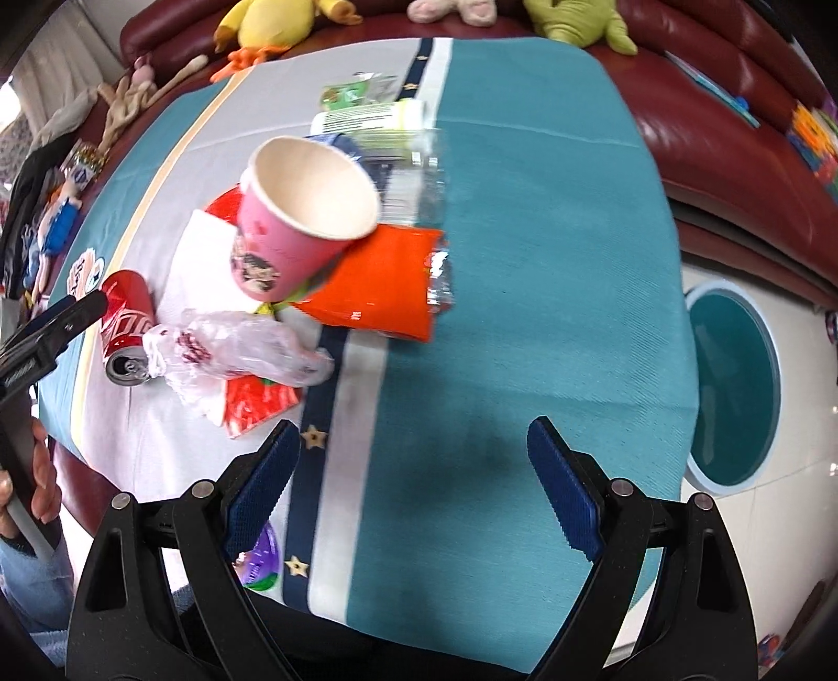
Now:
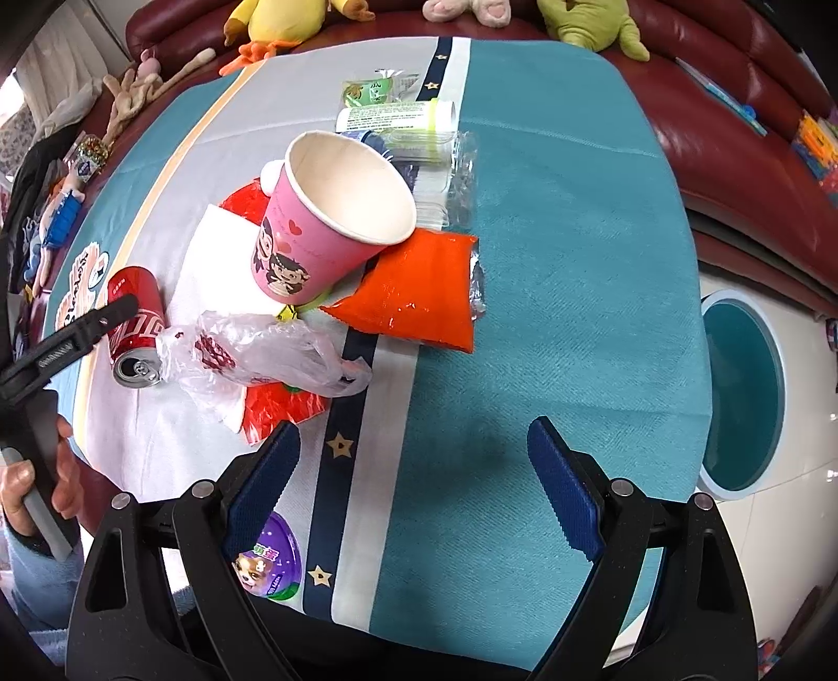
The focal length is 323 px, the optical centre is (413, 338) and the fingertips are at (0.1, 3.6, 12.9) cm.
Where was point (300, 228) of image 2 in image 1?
[265, 228]
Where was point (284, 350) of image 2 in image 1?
[254, 343]
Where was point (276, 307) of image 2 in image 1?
[253, 304]
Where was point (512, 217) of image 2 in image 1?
[484, 211]
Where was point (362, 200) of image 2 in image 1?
[327, 200]
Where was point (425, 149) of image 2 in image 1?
[394, 148]
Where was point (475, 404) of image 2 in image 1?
[444, 396]
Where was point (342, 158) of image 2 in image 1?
[309, 161]
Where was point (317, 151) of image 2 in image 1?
[286, 154]
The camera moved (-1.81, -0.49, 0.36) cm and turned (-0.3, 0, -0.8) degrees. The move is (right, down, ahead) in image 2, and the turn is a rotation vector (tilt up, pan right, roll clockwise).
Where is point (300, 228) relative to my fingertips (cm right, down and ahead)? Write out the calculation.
Match in image 1: (265, 228)
Lens distortion: too large to triangulate
Depth ≈ 13.2 cm
Right of the camera ≈ -5.0 cm
Down from the camera ≈ -4.9 cm
From the fingertips = (right, down, depth) - fingertips = (-5.0, -4.9, 13.2) - (0.1, 3.6, 12.9) = (-5.1, -8.5, 0.3) cm
Between the fingers? no
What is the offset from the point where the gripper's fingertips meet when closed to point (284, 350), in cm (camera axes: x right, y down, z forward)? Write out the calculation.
Match in image 1: (254, 343)
Lens distortion: too large to triangulate
Depth ≈ 14.0 cm
Right of the camera ≈ -5.9 cm
Down from the camera ≈ 0.5 cm
From the fingertips = (right, down, depth) - fingertips = (-5.9, 0.5, 14.0) - (0.1, 3.6, 12.9) = (-6.0, -3.1, 1.1) cm
Between the fingers? no
